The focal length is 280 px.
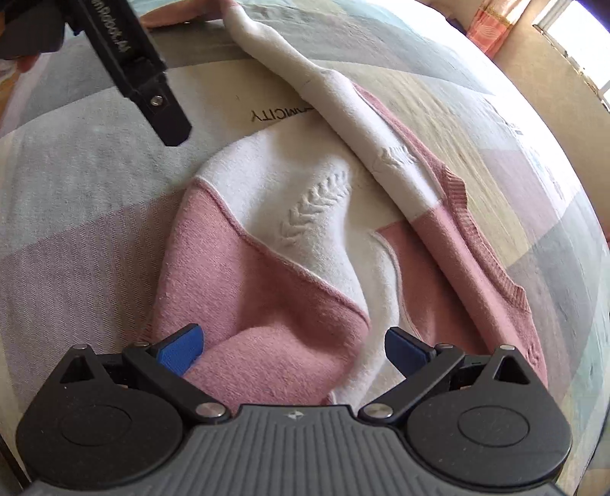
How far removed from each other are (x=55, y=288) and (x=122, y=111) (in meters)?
0.182

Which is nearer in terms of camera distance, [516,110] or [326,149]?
[326,149]

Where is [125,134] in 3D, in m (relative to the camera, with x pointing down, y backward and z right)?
(-0.119, -0.209, -0.159)

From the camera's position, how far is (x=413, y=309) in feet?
0.725

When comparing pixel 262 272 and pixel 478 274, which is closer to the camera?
pixel 262 272

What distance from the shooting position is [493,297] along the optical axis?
0.234m

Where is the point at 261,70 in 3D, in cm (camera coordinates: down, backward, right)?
(-23.1, -28.4, -4.4)

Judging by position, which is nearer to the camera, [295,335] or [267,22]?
[295,335]

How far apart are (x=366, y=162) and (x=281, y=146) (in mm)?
77

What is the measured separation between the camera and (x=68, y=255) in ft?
0.534

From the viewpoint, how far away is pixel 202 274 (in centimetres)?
16.8

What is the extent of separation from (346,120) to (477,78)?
2.268 ft

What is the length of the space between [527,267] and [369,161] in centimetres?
28.4

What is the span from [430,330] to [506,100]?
0.840 metres

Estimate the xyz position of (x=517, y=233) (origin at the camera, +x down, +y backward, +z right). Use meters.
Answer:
(-0.043, -0.321, 0.320)

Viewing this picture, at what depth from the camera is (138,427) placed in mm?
46

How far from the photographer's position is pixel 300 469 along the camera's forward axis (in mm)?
40

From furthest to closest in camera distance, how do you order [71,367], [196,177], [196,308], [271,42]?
1. [271,42]
2. [196,177]
3. [196,308]
4. [71,367]

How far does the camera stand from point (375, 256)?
0.227 metres

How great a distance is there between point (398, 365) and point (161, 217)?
0.185 m

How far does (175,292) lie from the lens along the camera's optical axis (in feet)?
0.517

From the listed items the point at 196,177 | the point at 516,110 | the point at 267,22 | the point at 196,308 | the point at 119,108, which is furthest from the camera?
the point at 516,110

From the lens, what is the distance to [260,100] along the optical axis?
26.6 cm
